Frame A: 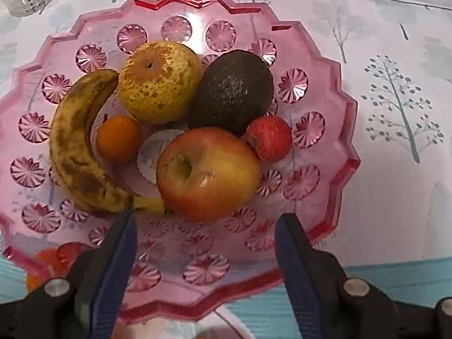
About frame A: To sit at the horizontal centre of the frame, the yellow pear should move right.
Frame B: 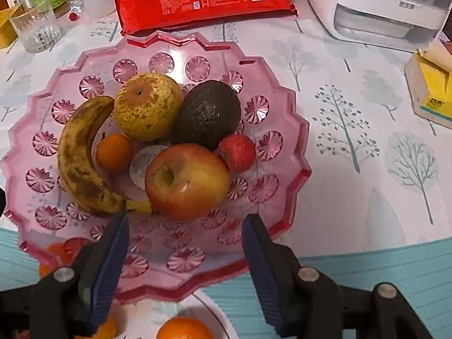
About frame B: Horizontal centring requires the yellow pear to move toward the right.
